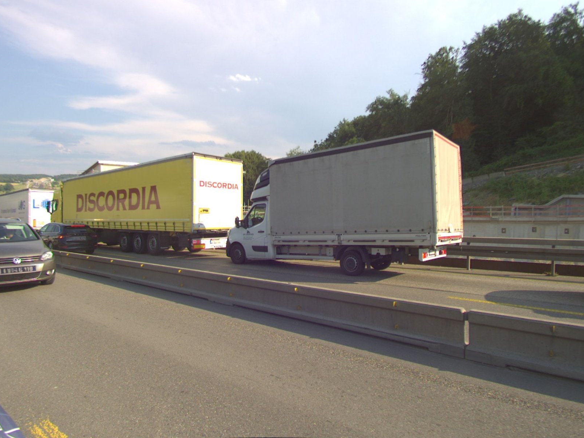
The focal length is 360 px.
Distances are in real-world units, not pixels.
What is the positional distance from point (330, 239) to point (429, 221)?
2616mm

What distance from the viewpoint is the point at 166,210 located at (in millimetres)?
14459

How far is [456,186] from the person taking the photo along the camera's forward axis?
985 cm

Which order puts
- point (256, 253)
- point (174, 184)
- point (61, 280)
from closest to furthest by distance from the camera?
1. point (61, 280)
2. point (256, 253)
3. point (174, 184)

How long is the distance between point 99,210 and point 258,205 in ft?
36.5

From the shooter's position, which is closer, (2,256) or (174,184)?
(2,256)

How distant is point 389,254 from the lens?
9.40 meters

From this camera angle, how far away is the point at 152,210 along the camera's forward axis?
15.1 m

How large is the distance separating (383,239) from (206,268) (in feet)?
19.4

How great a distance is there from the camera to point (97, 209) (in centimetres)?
1856

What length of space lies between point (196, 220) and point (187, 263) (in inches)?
62.7

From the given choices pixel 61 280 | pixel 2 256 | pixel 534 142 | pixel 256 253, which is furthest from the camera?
pixel 534 142

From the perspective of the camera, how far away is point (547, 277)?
9844 mm

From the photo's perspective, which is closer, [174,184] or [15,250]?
[15,250]

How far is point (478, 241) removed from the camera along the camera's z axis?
10850 millimetres

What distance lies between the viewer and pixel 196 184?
1356cm

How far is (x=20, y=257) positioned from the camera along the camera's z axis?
26.3 feet

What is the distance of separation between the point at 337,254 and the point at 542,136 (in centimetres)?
7219

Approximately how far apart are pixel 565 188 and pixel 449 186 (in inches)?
1731

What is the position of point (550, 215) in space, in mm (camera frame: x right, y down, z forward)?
(27326, -376, 40350)

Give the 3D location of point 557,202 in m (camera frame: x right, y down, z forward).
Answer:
(27.75, -1.71, 39.95)

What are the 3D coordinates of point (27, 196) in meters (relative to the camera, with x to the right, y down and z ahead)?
(-20.04, -1.69, 26.48)

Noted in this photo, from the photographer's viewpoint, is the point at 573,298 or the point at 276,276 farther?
the point at 276,276
